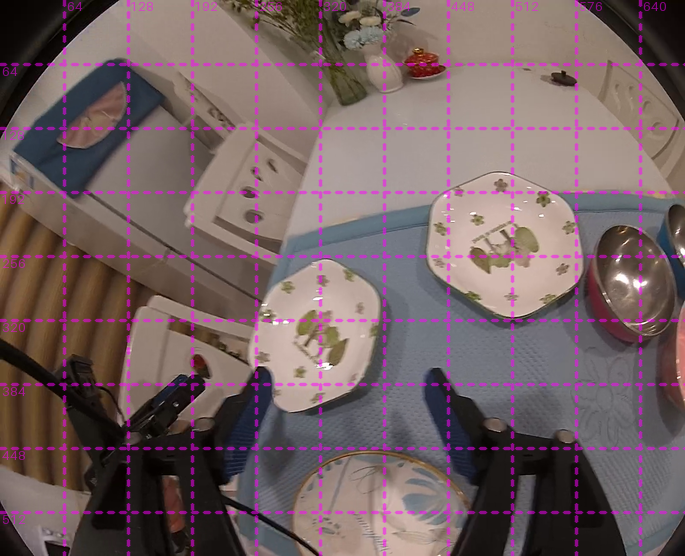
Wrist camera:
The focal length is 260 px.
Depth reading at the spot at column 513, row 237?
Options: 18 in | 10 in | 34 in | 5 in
10 in
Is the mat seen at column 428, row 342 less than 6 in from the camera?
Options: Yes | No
No
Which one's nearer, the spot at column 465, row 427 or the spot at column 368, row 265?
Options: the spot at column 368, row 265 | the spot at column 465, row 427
the spot at column 465, row 427
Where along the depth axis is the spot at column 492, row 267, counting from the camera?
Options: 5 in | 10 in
10 in
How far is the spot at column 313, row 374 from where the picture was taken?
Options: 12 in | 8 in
12 in
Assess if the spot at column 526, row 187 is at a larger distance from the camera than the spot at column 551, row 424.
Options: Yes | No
Yes
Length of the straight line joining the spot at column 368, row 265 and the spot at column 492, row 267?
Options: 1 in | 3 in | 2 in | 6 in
6 in
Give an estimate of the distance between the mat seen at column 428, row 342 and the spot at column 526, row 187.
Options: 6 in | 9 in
9 in
